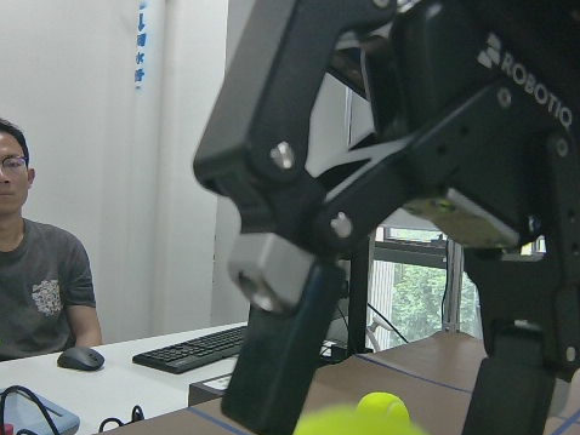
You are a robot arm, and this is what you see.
Is the point at (250,67) or the point at (199,75) the nearer one? Answer: point at (250,67)
distance from camera to the point at (279,417)? Measure in cm. Number only. Answer: 11.9
checking depth order, the point at (403,388) or the point at (102,209) nearer the camera? Answer: point at (403,388)
distance camera the point at (177,198)
Measure in cm. Number only. Answer: 258.5
So is the point at (439,399) further from the camera than 70 cm, would you say? Answer: Yes.
I need the actual distance from the point at (199,75) to the point at (403,388), not the on-screen one. Measure in cm. Number only. Answer: 192.6
